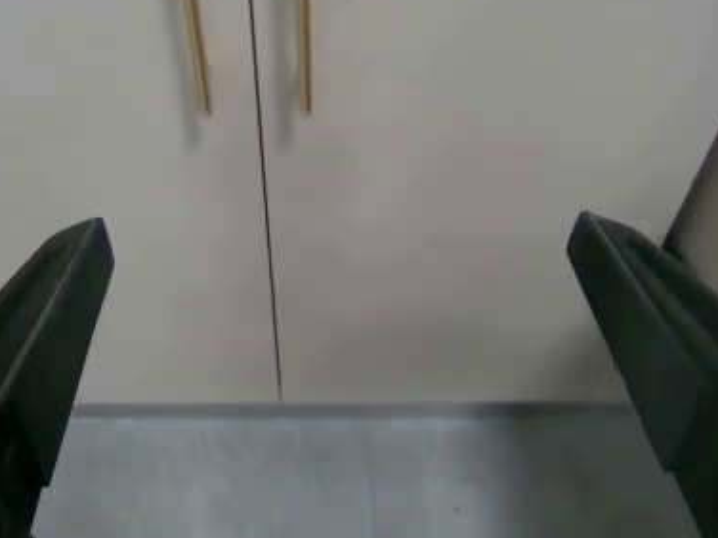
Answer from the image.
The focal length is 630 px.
the double cabinet doors located at column 455, row 161 distance from viewpoint - 23.0 in.
camera depth of the point at column 105, row 172 - 21.9 in.
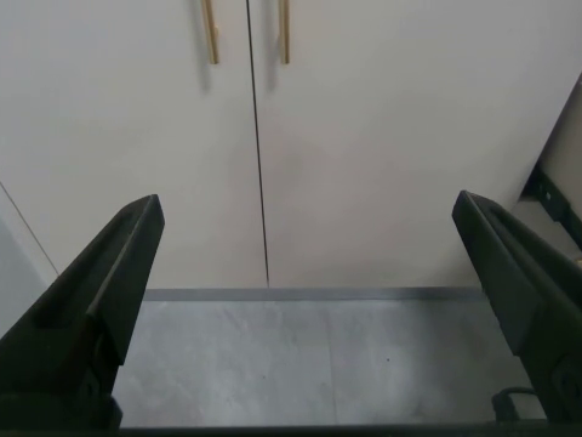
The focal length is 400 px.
the grey floor located at column 295, row 363 distance from viewpoint - 31.2 in.
camera depth of the point at column 247, row 251 - 28.1 in.
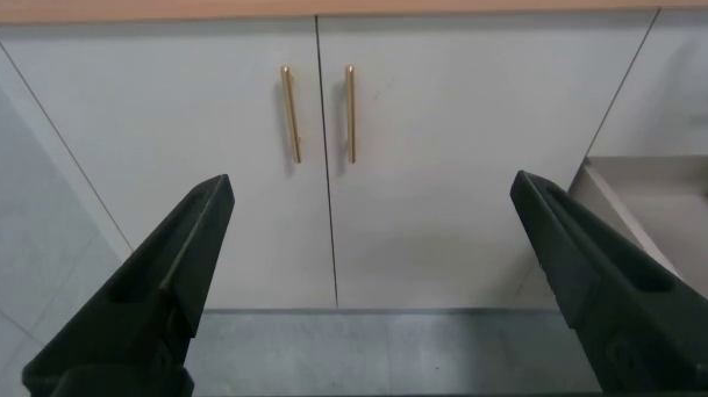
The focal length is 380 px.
the cabinet doors located at column 324, row 150 distance from viewpoint - 23.0 in.
camera depth of the point at column 652, row 224 - 30.0 in.
